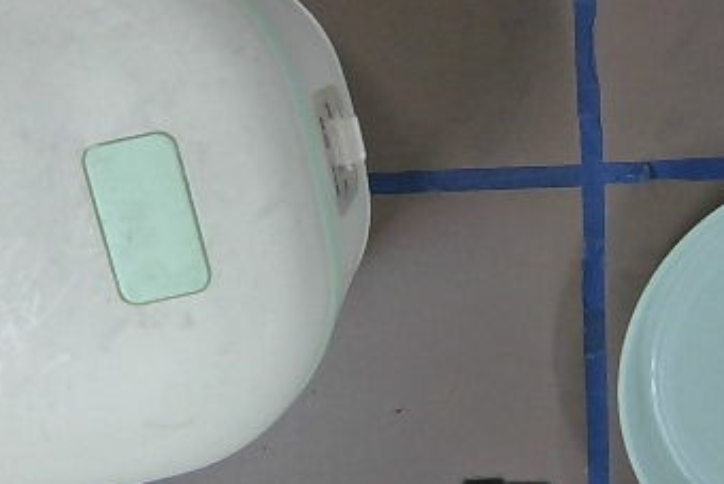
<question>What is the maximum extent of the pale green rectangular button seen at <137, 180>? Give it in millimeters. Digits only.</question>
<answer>44</answer>
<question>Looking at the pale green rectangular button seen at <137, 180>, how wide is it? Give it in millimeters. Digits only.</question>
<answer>25</answer>
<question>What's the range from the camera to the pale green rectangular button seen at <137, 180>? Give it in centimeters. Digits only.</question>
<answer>26.3</answer>
